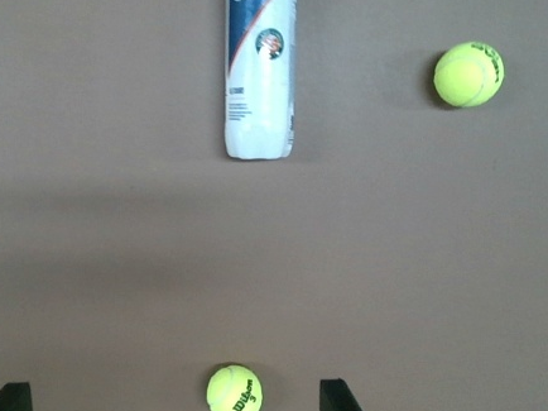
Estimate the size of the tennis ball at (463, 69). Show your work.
Actual size ≈ 6.6 cm
Edge pixels: (446, 52), (491, 96)
Apparent size = √((491 - 446)² + (96 - 52)²) = 63 px
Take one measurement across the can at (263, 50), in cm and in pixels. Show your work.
Actual size ≈ 7.0 cm
Edge pixels: (226, 50), (295, 51)
Apparent size = √((295 - 226)² + (51 - 50)²) = 69 px
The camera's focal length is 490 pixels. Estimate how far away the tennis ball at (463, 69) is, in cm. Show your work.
Depth = focal length · actual size / apparent size = 490 · 6.6 / 63 = 51.3 cm
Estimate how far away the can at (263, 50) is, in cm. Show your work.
Depth = focal length · actual size / apparent size = 490 · 7.0 / 69 = 49.7 cm
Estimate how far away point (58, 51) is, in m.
0.561
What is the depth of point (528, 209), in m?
0.578
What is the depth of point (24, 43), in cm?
56.0
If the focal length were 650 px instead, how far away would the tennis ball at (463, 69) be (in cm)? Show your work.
Depth = focal length · actual size / apparent size = 650 · 6.6 / 63 = 68.1 cm
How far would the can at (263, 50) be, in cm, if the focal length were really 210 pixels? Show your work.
Depth = focal length · actual size / apparent size = 210 · 7.0 / 69 = 21.3 cm
